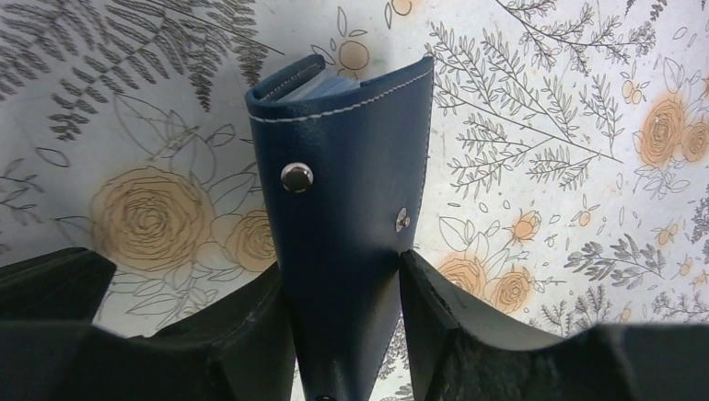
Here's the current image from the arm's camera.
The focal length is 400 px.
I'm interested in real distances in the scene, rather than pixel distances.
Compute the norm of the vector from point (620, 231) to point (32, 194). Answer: roughly 0.304 metres
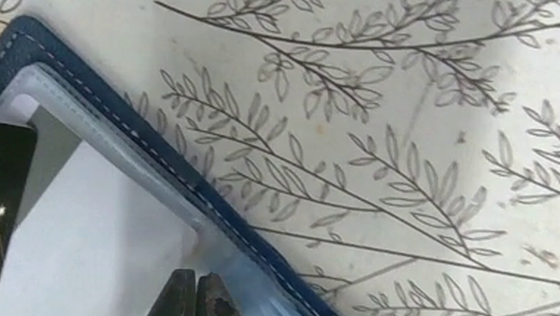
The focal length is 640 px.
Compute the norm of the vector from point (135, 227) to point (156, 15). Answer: roughly 0.051 metres
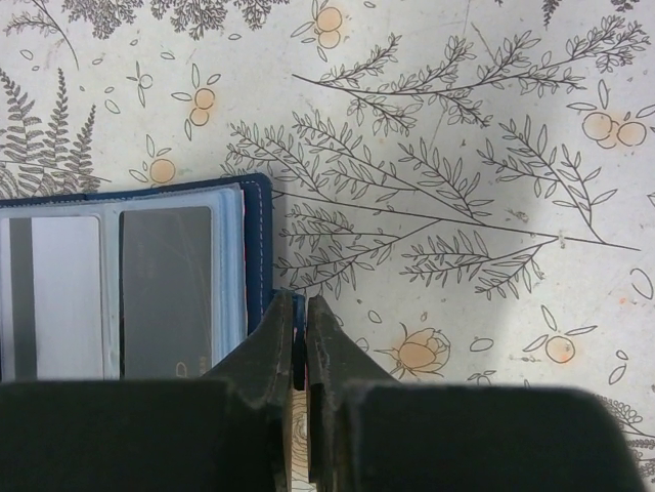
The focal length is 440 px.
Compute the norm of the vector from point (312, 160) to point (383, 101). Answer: roughly 0.035 metres
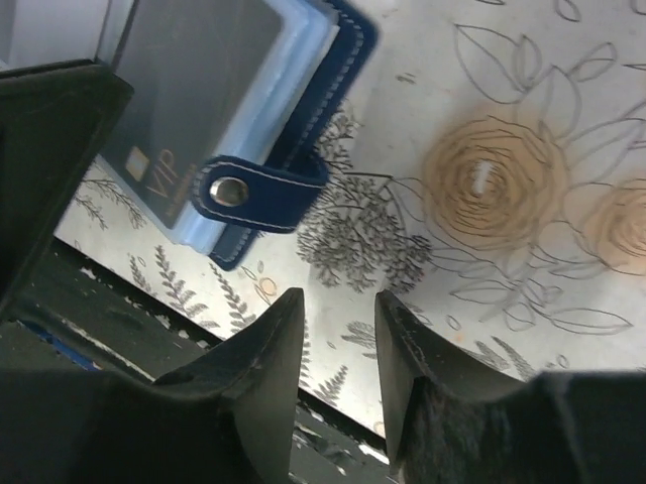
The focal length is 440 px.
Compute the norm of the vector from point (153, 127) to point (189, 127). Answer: roughly 0.014 metres
